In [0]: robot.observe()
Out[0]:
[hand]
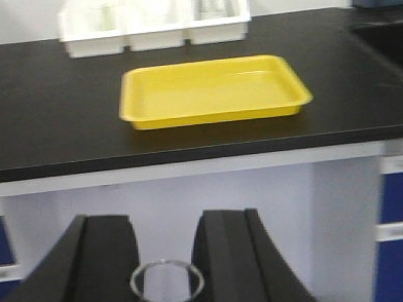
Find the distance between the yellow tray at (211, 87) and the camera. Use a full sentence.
From the lens, the yellow tray at (211, 87) is about 40.9 in away.
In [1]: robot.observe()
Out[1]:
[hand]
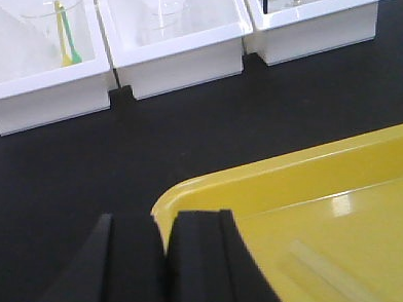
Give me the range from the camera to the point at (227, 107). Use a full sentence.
In camera coordinates, the point at (227, 107) has a depth of 20.7 in.
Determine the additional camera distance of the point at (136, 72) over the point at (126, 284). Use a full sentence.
The distance from the camera to the point at (136, 72) minus the distance to the point at (126, 284) comes out to 18.3 in.
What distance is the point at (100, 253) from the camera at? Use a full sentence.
Measured from the camera, the point at (100, 253) is 3.7 in away.
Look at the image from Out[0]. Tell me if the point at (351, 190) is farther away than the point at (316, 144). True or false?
True
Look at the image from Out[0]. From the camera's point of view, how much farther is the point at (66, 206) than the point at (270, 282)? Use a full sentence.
The point at (66, 206) sits deeper in the scene than the point at (270, 282), by 46.8 in.
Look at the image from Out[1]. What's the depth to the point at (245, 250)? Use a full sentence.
The z-distance from the camera to the point at (245, 250) is 3.8 in.
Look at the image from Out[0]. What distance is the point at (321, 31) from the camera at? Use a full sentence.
The picture puts the point at (321, 31) at a depth of 51.6 in.
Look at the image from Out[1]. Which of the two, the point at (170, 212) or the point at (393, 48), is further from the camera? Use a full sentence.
Of the point at (170, 212) and the point at (393, 48), the more distant from the viewpoint is the point at (393, 48).
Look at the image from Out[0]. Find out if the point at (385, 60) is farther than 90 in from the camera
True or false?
False
